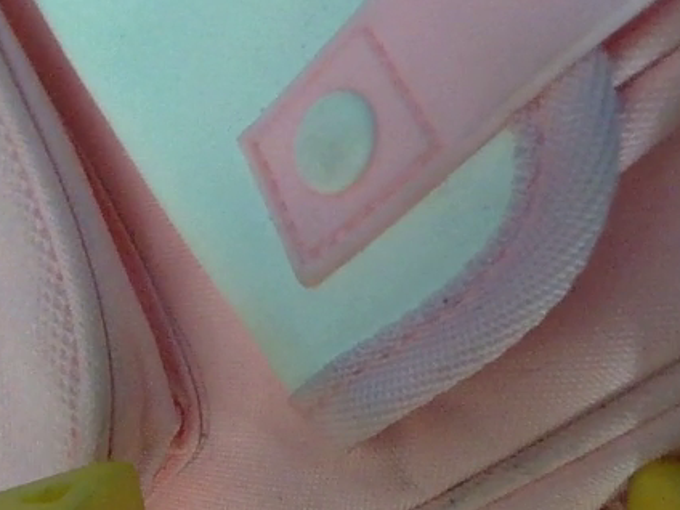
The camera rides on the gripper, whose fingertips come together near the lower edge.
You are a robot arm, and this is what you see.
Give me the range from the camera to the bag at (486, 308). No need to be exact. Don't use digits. seven centimetres
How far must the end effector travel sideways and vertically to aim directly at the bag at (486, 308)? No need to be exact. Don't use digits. one centimetre to the right, three centimetres up
